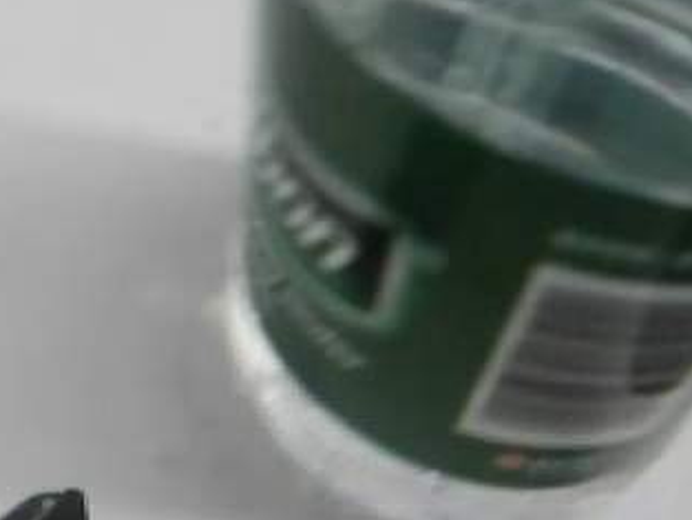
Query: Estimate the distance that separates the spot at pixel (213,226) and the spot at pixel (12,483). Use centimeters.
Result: That's roughly 5.0 centimeters.
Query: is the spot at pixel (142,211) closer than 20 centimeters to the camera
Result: yep
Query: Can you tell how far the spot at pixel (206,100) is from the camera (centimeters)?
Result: The camera is 18.8 centimeters from the spot at pixel (206,100).
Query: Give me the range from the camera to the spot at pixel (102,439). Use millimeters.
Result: About 149 millimeters from the camera.
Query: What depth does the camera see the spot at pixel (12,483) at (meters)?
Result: Roughly 0.144 meters.
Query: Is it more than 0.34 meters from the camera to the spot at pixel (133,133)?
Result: nope
